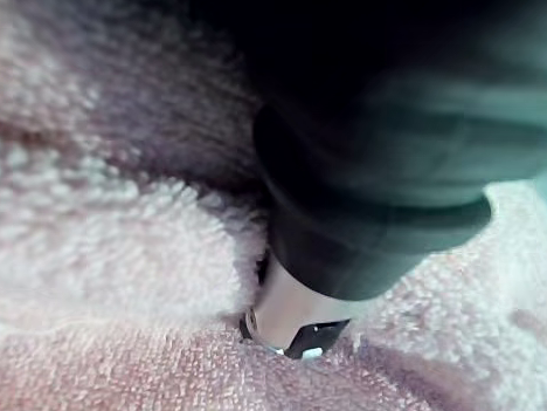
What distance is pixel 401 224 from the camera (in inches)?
3.59

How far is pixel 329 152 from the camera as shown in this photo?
0.276 ft

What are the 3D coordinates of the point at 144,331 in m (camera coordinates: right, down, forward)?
(-0.036, 0.035, 0.097)

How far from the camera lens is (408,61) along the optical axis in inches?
2.53

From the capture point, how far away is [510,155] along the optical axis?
79mm

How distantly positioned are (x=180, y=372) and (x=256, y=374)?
0.021 metres

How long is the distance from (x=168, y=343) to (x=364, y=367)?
0.054 m

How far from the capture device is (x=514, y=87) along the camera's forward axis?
0.215 feet

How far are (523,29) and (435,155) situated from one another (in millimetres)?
27

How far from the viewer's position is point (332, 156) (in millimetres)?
85

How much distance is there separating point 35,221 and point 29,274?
0.016m

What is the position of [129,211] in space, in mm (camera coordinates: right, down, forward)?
(-40, 2, 96)

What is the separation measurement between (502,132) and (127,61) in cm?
8.8

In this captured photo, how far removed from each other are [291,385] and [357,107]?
7.4cm

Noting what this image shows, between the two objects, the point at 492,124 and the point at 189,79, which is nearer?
the point at 492,124

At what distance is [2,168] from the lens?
0.269 feet

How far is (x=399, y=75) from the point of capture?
66mm

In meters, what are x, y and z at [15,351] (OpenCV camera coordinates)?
(-0.074, 0.042, 0.097)

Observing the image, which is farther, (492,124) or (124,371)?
(124,371)

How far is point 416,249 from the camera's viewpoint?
94mm
